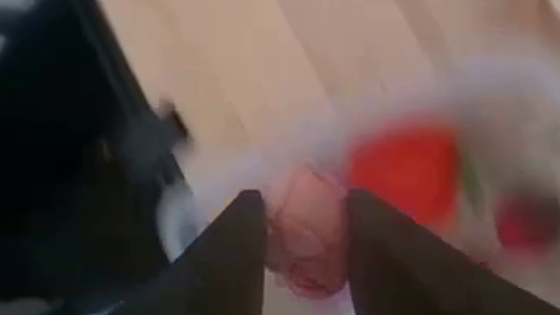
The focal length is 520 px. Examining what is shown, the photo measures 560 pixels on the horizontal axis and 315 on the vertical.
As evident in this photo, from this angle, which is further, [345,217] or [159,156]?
[159,156]

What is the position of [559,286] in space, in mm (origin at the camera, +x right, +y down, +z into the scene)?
(102, 47, 199)

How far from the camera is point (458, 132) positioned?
202mm

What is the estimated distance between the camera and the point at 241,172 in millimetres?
267

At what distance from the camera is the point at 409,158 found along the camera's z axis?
178mm

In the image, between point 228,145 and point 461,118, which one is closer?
point 461,118

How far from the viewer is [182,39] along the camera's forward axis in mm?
263

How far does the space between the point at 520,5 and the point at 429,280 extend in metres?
0.142

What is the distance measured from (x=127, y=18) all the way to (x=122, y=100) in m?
0.048

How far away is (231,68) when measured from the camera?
9.87 inches

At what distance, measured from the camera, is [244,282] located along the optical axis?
7.3 centimetres

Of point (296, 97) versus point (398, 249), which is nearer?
point (398, 249)

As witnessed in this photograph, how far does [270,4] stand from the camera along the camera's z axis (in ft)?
0.752

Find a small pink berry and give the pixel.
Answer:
[307, 232]

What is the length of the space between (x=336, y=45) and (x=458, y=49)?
0.050 metres

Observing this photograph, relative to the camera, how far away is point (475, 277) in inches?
2.79

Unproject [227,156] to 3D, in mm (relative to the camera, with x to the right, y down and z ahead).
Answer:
(-28, -1, 269)

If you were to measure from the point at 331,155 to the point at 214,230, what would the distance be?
0.154 metres
